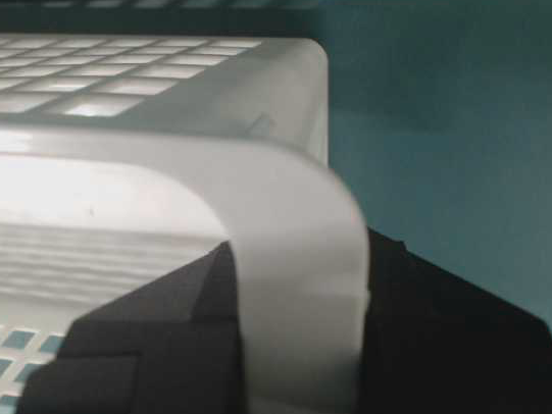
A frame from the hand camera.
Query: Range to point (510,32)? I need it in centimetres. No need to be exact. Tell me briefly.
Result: The depth of point (510,32) is 18 centimetres.
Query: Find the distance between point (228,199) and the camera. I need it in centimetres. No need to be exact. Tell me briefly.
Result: The depth of point (228,199) is 9 centimetres.
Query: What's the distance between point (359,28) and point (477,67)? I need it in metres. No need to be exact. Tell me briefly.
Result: Straight-line distance, point (359,28) to point (477,67): 0.03 metres.
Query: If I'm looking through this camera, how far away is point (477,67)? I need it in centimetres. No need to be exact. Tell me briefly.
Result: From the viewpoint of this photo, point (477,67) is 18 centimetres away.
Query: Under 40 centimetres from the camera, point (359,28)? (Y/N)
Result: Y
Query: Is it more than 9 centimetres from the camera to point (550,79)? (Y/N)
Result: Y
